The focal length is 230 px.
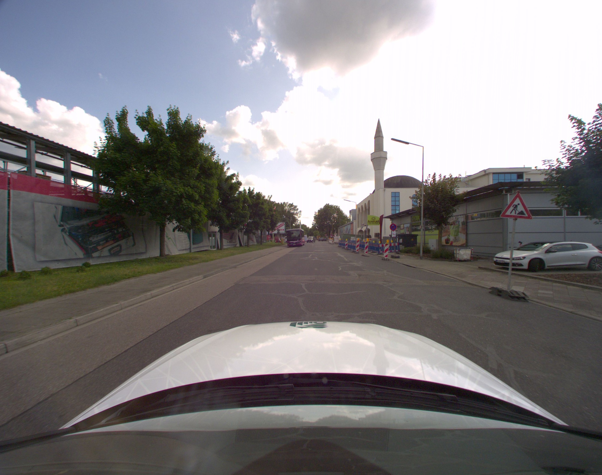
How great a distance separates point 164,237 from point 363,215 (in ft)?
203

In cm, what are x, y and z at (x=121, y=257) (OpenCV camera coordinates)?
(-1115, 129, 1368)

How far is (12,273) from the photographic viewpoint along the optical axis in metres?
8.52

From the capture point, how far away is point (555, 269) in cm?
1081

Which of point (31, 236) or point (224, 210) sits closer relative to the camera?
point (31, 236)

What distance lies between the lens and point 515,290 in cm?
714

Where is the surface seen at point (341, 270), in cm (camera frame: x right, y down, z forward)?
(171, 157, 1046)

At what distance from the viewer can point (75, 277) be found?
324 inches

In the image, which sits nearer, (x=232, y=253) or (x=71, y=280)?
(x=71, y=280)

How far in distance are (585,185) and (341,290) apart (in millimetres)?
10398

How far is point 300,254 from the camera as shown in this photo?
20.2 m

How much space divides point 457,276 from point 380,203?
39899mm

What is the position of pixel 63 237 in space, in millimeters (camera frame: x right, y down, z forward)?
(-11442, 46, 10688)

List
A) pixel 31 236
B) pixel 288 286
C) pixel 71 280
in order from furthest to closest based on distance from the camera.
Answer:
1. pixel 31 236
2. pixel 71 280
3. pixel 288 286

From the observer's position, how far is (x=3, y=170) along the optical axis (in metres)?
9.38

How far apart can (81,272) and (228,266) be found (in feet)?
18.9

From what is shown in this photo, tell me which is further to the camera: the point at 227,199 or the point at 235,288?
the point at 227,199

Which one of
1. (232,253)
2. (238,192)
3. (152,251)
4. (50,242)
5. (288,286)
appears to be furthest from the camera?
(238,192)

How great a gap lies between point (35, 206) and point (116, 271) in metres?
4.73

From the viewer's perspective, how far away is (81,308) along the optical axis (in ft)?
16.9

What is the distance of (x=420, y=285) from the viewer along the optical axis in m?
7.32

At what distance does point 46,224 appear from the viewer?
10055 mm

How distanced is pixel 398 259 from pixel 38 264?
65.3 feet
